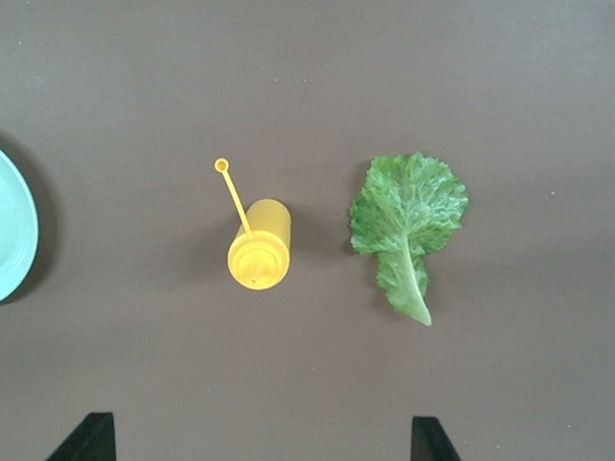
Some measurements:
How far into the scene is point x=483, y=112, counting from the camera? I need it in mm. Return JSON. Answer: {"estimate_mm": 503}
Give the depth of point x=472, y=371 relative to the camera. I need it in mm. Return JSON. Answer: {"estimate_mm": 568}
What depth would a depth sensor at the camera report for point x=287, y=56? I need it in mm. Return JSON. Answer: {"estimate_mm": 486}
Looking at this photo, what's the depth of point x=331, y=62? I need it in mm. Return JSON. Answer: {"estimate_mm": 488}
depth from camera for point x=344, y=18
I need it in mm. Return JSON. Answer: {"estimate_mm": 480}
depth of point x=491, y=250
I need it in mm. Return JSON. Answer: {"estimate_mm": 536}
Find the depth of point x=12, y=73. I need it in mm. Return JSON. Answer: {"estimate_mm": 484}
